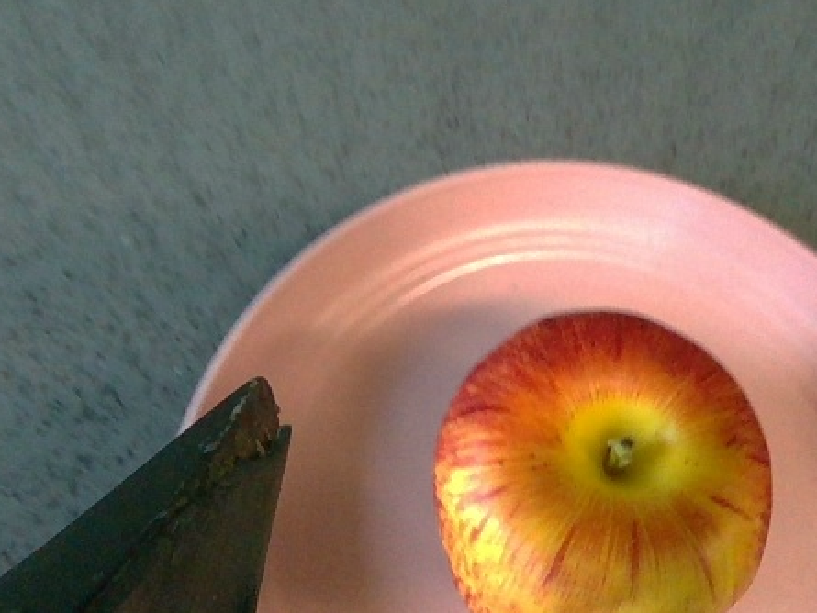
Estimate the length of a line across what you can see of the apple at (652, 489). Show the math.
Real span ≈ 6.4 cm
Endpoints: (436, 489), (770, 489)
Span in pixels = 770 - 436 = 334 px
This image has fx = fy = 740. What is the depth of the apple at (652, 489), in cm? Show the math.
Distance = focal length · real span / span in pixels = 740 · 6.4 / 334 = 14.2 cm
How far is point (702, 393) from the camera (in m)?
0.145
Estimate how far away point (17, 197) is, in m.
0.247
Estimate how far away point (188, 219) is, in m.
0.245
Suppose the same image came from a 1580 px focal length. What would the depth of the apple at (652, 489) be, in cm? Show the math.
Distance = focal length · real span / span in pixels = 1580 · 6.4 / 334 = 30.3 cm
